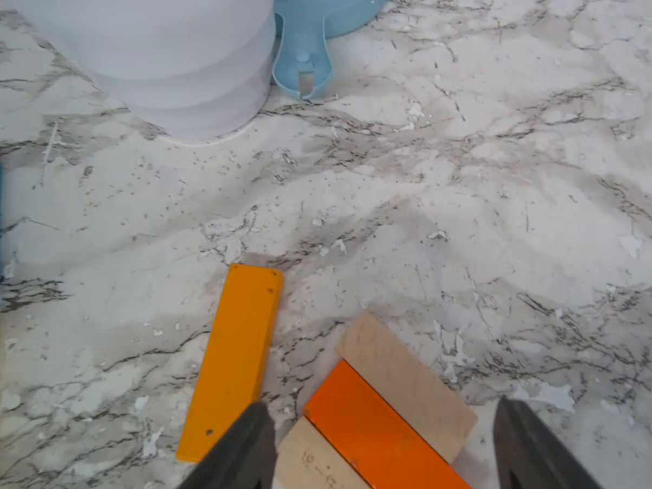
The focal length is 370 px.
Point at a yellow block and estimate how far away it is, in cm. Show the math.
Location: (244, 321)
Opposite edges: (204, 357), (262, 374)
Span in the image = √((262 - 204)² + (374 - 357)²) = 60 px
Real span ≈ 3.0 cm
Depth = focal length · real span / span in the image = 370 · 3.0 / 60 = 18.5 cm
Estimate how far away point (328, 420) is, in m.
0.18
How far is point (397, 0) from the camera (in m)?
0.32
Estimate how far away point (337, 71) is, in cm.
27.9
